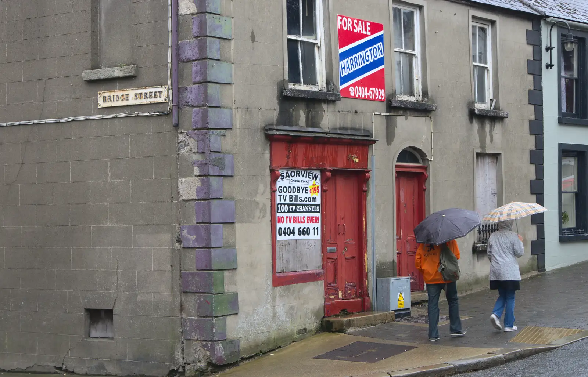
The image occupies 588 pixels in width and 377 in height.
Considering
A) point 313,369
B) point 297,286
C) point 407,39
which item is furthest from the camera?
point 407,39

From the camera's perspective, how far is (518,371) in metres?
9.03

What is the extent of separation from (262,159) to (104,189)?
241cm

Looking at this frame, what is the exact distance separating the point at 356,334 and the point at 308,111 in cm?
360

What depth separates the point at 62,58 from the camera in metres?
11.7

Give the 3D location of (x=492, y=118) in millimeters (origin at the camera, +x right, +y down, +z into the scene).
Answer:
(4110, -1452, 15531)

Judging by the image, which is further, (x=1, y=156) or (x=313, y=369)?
(x=1, y=156)

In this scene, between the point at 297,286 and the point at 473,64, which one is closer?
the point at 297,286

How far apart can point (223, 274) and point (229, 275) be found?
0.13m

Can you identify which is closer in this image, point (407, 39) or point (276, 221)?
point (276, 221)

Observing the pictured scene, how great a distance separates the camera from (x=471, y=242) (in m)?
15.0

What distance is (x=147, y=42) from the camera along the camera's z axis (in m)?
11.0

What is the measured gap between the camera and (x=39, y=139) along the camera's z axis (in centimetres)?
1189

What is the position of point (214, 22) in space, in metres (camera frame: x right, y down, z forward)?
(-1.13, -2.36, 10.63)

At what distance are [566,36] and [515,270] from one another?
836cm

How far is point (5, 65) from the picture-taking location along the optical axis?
12203 mm

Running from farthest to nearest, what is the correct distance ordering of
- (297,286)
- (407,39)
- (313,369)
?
(407,39)
(297,286)
(313,369)

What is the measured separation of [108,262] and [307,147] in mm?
3521

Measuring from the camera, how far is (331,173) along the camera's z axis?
40.8 ft

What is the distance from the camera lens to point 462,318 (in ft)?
40.9

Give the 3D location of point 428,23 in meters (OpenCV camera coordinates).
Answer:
(2.56, -3.15, 14.30)

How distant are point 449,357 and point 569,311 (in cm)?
357

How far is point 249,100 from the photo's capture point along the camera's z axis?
11070 millimetres
